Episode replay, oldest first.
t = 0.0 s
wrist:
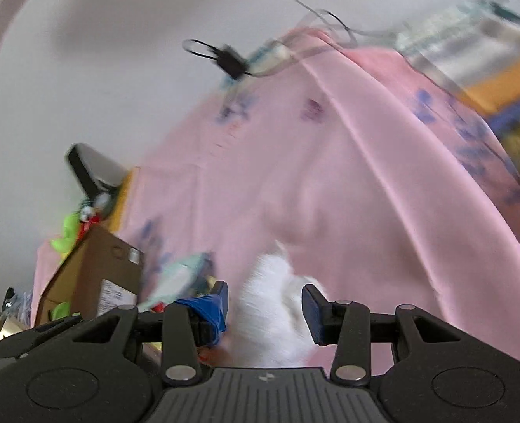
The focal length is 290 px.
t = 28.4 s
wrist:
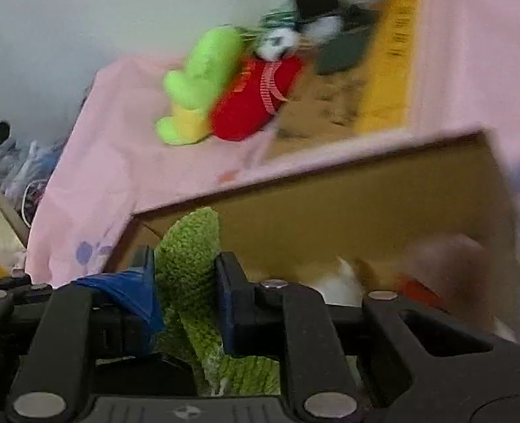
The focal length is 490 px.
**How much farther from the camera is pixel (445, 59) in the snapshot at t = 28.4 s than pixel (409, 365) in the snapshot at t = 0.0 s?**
16.0 inches

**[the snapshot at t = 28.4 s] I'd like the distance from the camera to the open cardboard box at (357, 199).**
12.9 inches

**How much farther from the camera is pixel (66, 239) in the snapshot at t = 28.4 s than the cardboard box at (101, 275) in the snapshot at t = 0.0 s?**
14.7 inches

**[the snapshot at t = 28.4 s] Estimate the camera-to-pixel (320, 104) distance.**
21.5 inches

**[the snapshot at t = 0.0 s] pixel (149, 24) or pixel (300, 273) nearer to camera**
pixel (300, 273)

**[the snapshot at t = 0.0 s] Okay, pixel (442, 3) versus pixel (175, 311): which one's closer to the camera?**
pixel (175, 311)

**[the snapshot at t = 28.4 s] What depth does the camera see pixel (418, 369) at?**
2.7 inches

